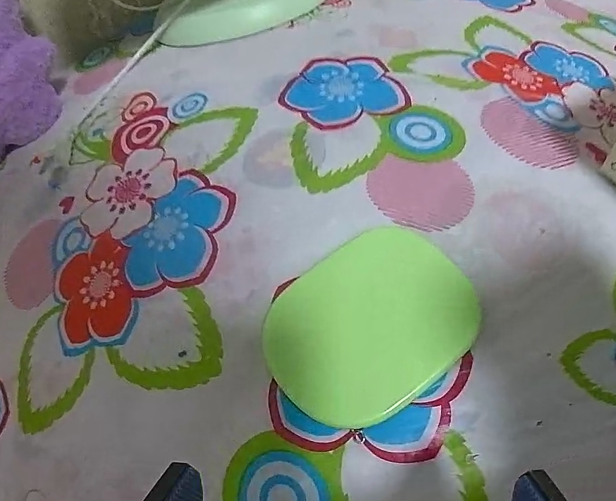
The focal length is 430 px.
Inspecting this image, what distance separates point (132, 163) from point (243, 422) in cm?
19.0

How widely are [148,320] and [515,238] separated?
0.186m

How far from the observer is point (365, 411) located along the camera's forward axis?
0.159 metres

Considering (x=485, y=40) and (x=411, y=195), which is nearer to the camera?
(x=411, y=195)

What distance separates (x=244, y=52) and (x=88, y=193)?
0.160 metres

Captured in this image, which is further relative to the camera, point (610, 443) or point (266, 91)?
point (266, 91)

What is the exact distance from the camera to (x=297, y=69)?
0.295 m

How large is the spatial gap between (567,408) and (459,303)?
0.066 m

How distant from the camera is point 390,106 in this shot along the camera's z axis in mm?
258

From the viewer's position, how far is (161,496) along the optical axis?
0.292 ft

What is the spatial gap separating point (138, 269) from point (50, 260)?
0.076 metres

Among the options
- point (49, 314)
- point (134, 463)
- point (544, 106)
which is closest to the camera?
point (134, 463)

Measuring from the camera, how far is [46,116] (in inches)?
12.78

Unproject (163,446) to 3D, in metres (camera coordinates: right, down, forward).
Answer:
(-0.066, 0.083, 0.170)

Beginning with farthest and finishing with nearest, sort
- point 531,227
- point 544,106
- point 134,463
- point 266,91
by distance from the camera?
1. point 266,91
2. point 544,106
3. point 531,227
4. point 134,463

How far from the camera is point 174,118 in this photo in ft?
0.950

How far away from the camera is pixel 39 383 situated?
19.8cm

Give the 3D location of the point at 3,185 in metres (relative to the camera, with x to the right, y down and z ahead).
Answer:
(-0.262, -0.073, 0.305)

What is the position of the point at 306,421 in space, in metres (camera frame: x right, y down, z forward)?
(-0.001, 0.069, 0.166)

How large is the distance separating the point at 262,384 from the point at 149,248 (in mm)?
104

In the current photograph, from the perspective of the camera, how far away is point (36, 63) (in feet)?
0.975

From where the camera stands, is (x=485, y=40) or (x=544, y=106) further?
(x=485, y=40)

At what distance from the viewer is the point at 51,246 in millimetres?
249
